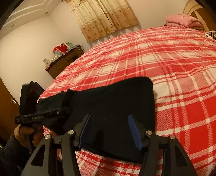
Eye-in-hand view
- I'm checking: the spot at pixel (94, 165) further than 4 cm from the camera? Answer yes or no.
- yes
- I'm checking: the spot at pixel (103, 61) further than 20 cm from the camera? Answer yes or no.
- yes
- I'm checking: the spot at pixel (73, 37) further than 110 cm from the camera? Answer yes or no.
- yes
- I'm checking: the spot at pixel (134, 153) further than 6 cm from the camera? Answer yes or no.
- yes
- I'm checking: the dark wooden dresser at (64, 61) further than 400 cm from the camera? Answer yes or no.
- no
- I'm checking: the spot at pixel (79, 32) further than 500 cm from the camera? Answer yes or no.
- no
